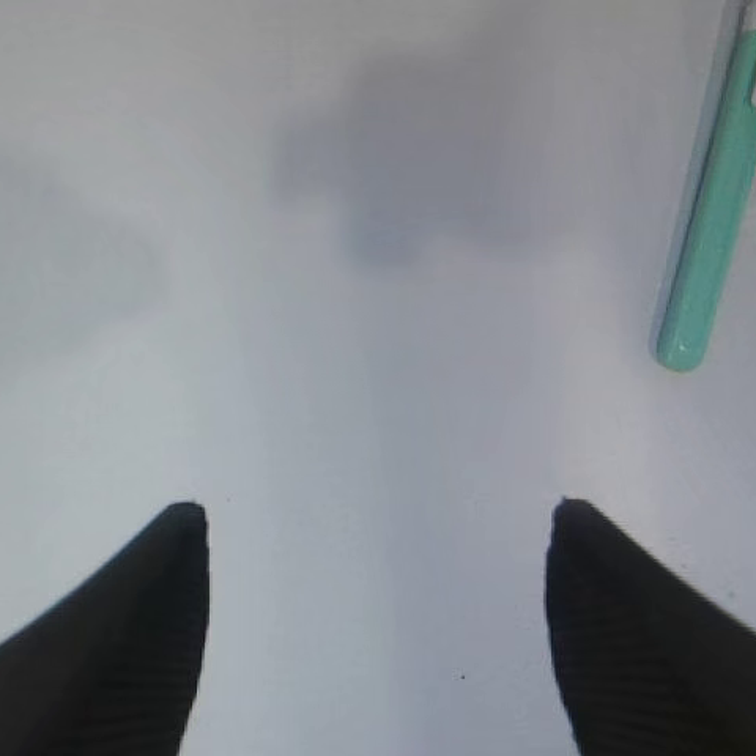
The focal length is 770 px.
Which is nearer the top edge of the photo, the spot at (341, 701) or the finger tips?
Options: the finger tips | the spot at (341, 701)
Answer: the finger tips
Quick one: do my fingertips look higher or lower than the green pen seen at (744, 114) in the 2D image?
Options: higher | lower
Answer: lower
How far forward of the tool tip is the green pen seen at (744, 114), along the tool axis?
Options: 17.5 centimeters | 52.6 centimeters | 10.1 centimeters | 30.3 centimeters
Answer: 17.5 centimeters
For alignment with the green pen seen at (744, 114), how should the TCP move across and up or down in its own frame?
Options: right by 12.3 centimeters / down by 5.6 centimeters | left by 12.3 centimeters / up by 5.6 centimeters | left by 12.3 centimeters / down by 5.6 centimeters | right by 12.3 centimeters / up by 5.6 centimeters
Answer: right by 12.3 centimeters / up by 5.6 centimeters
